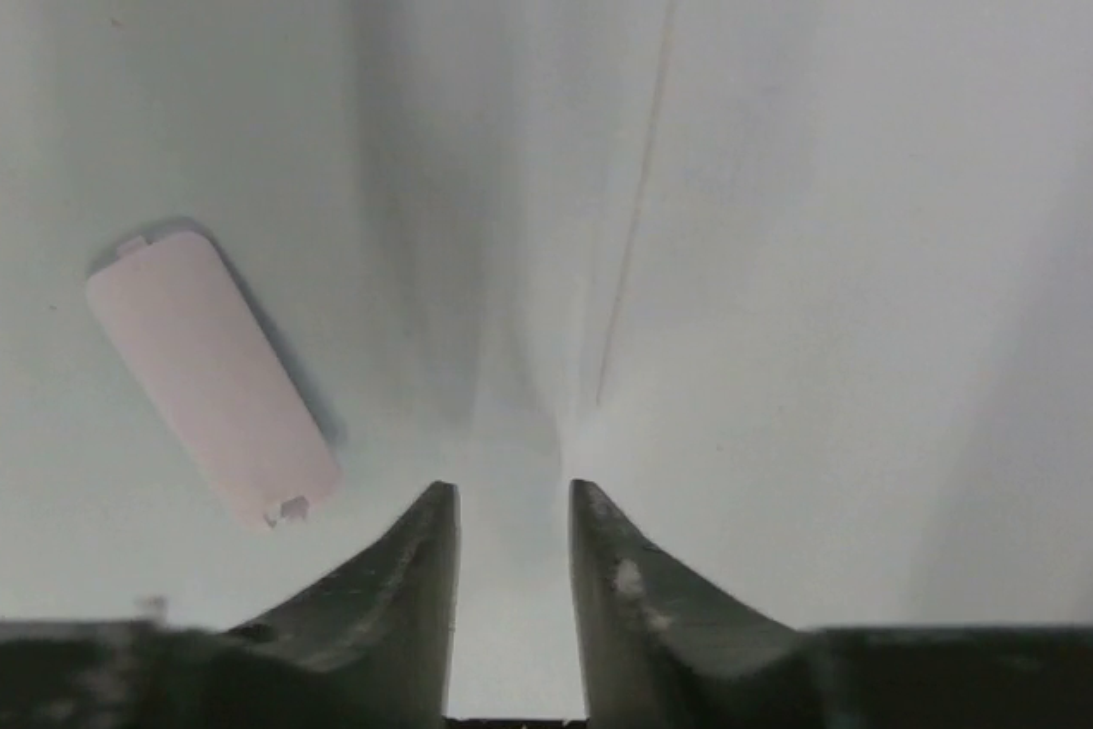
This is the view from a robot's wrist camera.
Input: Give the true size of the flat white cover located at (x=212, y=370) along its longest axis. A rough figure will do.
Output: 7 centimetres.
